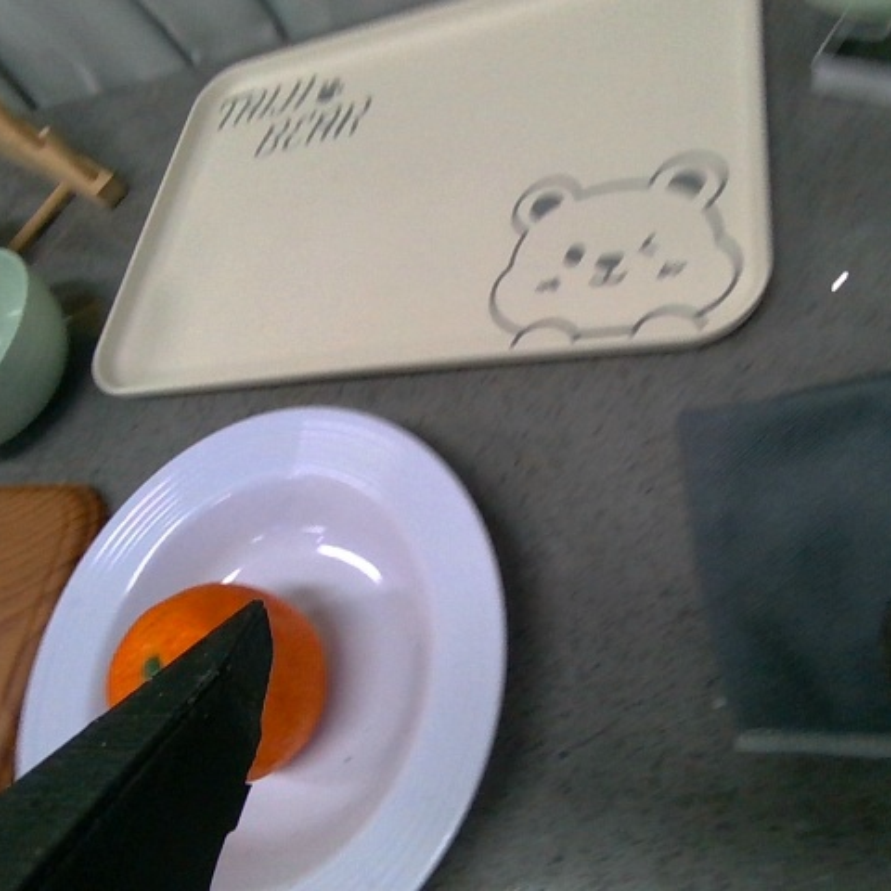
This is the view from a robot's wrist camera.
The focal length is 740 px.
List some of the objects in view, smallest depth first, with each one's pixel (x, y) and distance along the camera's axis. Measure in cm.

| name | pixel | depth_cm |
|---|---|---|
| orange fruit | [296, 695] | 26.7 |
| white plate | [348, 516] | 31.6 |
| cream bear tray | [468, 180] | 40.3 |

